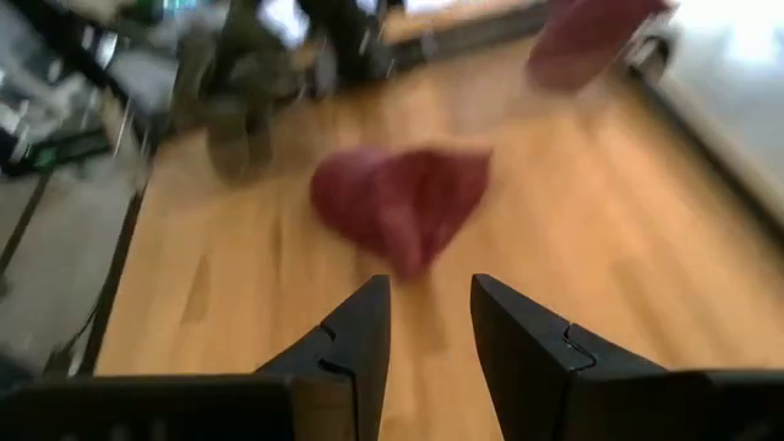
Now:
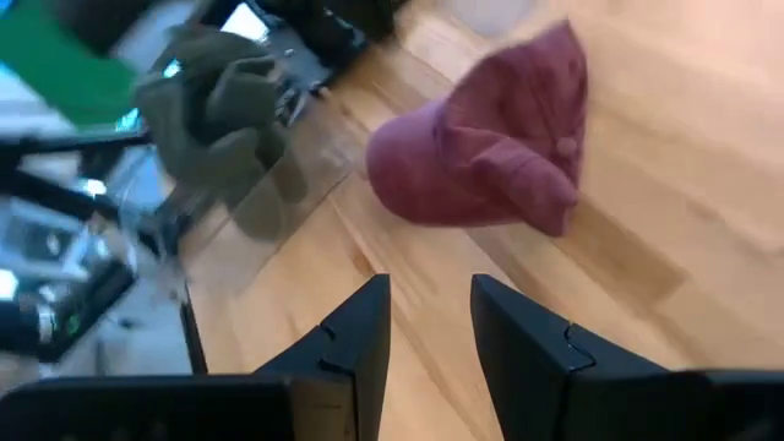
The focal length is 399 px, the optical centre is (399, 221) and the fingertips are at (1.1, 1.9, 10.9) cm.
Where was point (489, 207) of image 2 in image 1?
[373, 241]
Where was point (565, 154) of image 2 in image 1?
[434, 237]
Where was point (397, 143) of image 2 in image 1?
[343, 167]
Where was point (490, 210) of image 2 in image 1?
[373, 245]
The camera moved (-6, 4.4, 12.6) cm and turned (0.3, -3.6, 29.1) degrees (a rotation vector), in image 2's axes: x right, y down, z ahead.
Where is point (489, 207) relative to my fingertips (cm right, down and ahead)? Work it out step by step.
Same point in image 1: (373, 241)
Lens distortion: small
Corrected for the turn = (373, 241) rotated by (-0.3, 3.6, -29.1) degrees = (411, 247)
Parallax in x = 411 - 489 = -78 px
Pixels from centre = 411 - 399 = 12 px
Depth = (focal length · move right - pixels from centre · move ahead) / parallax = (399 · (-6) - 12 · 12.6) / (-78) = (-2394 - 151.2) / (-78) = -2545.2 / (-78) = 32.6 cm
Right of the camera = (x - centre x) · depth / focal length = (489 - 399) · 32.6 / 399 = 7.4 cm
Down from the camera = (y - centre y) · depth / focal length = (207 - 221) · 32.6 / 399 = -1.1 cm
Offset = (right, down, depth) - fingertips = (7.4, -1.1, 32.6) - (1.1, 1.9, 10.9) = (6.3, -3.0, 21.7) cm
Between the fingers? no
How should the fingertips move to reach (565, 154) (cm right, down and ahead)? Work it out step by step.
Same point in image 1: (434, 237)
Lens distortion: small
Corrected for the turn = (434, 237) rotated by (-0.3, 3.6, -29.1) degrees = (462, 214)
Parallax in x = 462 - 565 = -103 px
Pixels from centre = 462 - 399 = 63 px
Depth = (focal length · move right - pixels from centre · move ahead) / parallax = (399 · (-6) - 63 · 12.6) / (-103) = (-2394 - 793.8) / (-103) = -3187.8 / (-103) = 30.9 cm
Right of the camera = (x - centre x) · depth / focal length = (565 - 399) · 30.9 / 399 = 12.9 cm
Down from the camera = (y - centre y) · depth / focal length = (154 - 221) · 30.9 / 399 = -5.2 cm
Offset = (right, down, depth) - fingertips = (12.9, -5.2, 30.9) - (1.1, 1.9, 10.9) = (11.8, -7.1, 20.0) cm
Between the fingers? no
